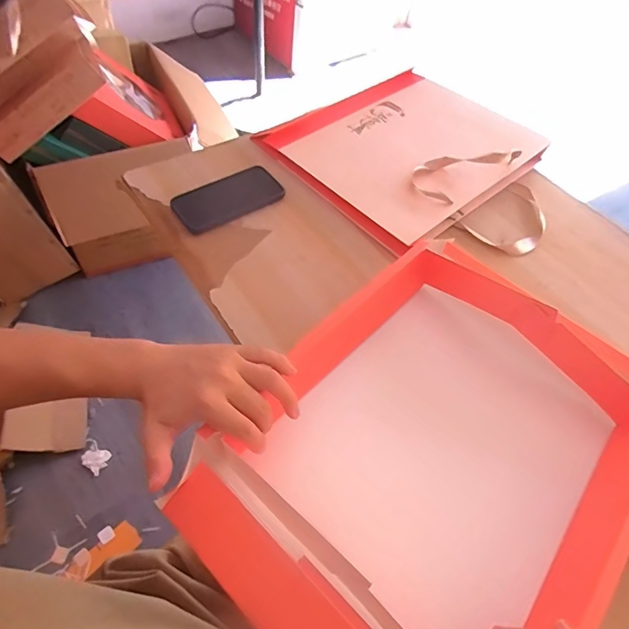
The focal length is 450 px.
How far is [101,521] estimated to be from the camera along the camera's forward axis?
1.04m

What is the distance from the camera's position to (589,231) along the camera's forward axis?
2.327 feet

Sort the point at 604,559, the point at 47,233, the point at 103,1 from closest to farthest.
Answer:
the point at 604,559 < the point at 47,233 < the point at 103,1

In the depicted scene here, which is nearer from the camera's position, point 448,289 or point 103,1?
point 448,289

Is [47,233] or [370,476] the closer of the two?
[370,476]

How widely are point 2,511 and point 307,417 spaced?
91.4cm

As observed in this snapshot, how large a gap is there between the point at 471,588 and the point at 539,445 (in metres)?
0.17

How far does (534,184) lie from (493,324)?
359mm

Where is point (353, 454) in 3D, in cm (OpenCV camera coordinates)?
(4.6, 16.5, 52.9)

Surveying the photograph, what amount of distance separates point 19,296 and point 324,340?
4.052ft

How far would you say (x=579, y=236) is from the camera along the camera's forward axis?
704 millimetres

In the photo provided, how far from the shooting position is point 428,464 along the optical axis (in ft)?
1.72

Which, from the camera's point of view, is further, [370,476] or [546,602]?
[370,476]

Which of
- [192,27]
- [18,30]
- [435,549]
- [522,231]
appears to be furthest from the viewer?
[192,27]

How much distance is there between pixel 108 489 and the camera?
3.551 feet

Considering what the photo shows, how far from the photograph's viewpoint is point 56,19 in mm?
877

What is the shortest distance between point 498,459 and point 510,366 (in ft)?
0.35

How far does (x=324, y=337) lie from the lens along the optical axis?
0.48 m

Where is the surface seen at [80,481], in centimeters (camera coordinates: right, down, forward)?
(-57.2, 40.8, 108.2)

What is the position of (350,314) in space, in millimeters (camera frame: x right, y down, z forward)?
(40, 1, 498)

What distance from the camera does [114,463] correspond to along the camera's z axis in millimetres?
1125

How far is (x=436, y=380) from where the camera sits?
54.3cm

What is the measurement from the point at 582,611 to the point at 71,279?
1.49m
